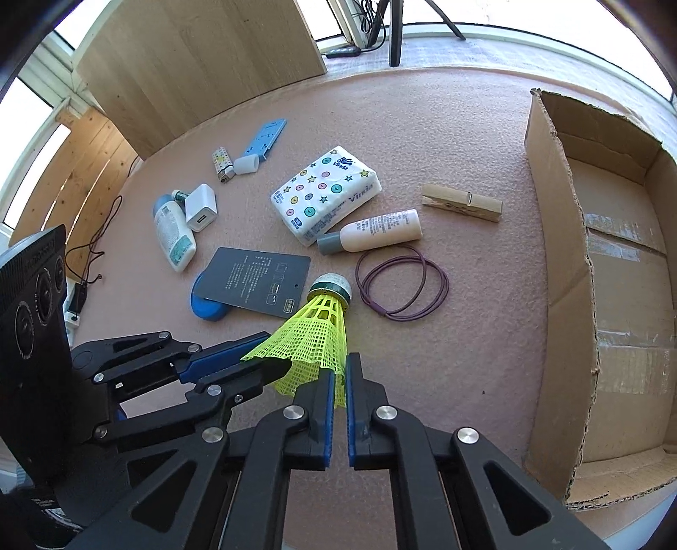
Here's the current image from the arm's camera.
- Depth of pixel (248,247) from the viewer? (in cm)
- 22.5 cm
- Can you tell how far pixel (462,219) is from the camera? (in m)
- 0.166 m
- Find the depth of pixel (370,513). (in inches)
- 4.9 in
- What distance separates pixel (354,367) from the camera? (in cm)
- 10.6 cm
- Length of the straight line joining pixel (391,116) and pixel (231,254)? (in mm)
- 211 mm
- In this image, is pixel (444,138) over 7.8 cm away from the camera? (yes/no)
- Yes
